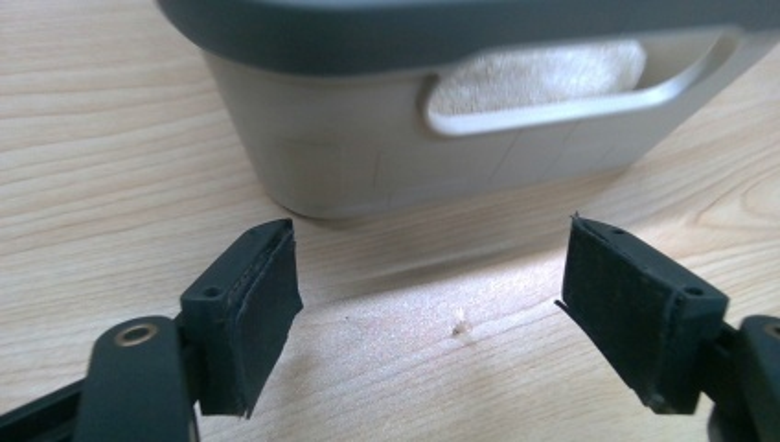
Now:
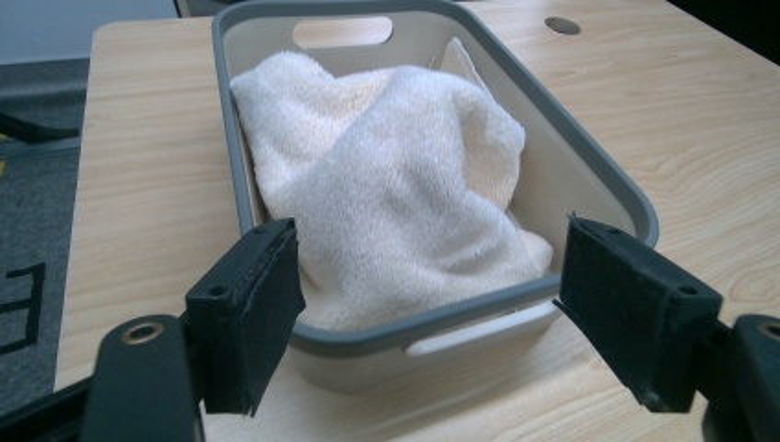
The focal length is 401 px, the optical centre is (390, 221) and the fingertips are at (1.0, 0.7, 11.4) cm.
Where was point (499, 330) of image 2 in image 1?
[583, 118]
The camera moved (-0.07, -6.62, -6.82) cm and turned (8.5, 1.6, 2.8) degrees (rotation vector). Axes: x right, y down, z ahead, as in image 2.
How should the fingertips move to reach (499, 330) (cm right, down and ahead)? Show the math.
In image 1: (583, 118)
Lens distortion: small
With the camera's turn undone = (583, 118) rotated by (-8.5, -1.6, -2.8) degrees = (561, 172)
Shift in y = 172 − 330 = -158 px
Pixels from centre = 172 − 221 = -49 px
Depth = (focal length × move down − pixels from centre × move ahead) / shift = (401 × (-6.62) − (-49) × (-6.82)) / (-158) = (-2654.62 − 334.18) / (-158) = -2988.8 / (-158) = 18.9 cm
Right of the camera = (x − centre x) × depth / focal length = (499 − 390) × 18.9 / 401 = 5.1 cm
Down from the camera = (y − centre y) × depth / focal length = (330 − 221) × 18.9 / 401 = 5.1 cm
Offset = (right, down, depth) − fingertips = (5.1, 5.1, 18.9) − (1.0, 0.7, 11.4) = (4.1, 4.4, 7.5) cm
Is that point where the fingertips would close? no
